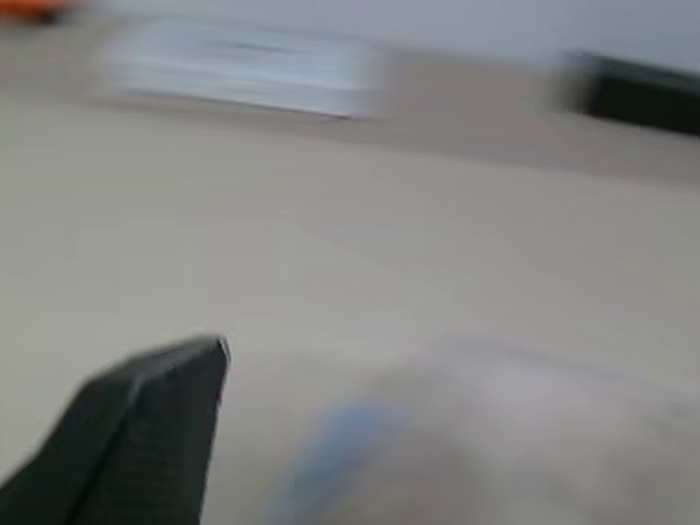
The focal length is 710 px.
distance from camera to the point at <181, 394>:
0.084 m
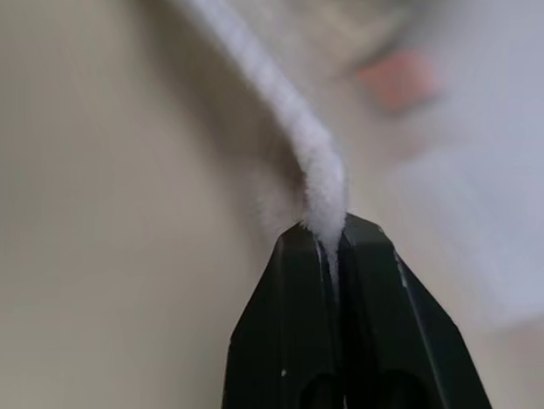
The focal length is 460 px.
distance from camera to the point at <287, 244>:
0.077 m
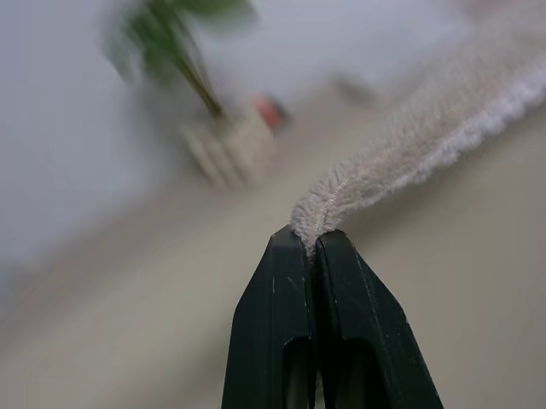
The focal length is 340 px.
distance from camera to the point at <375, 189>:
0.097 m
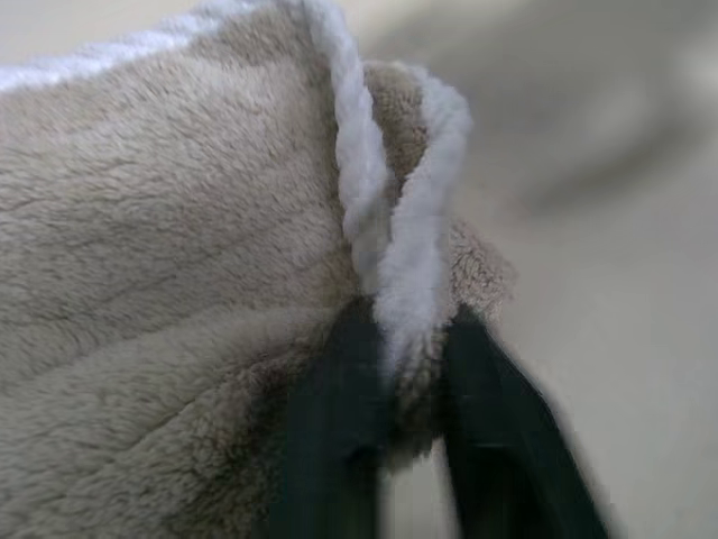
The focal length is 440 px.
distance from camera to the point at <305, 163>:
0.103 m
